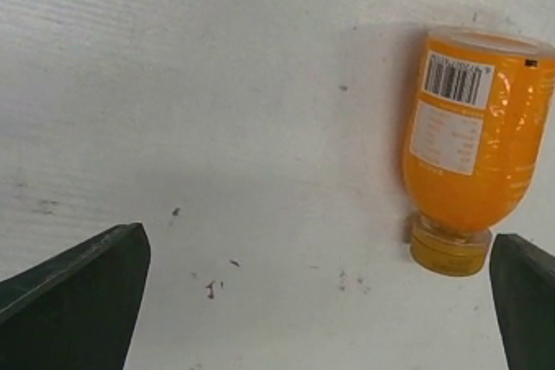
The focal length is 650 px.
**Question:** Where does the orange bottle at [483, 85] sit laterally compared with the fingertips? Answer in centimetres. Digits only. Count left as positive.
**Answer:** -6.6

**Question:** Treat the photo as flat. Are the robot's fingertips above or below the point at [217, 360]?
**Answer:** above

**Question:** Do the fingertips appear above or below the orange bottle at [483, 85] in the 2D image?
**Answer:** below

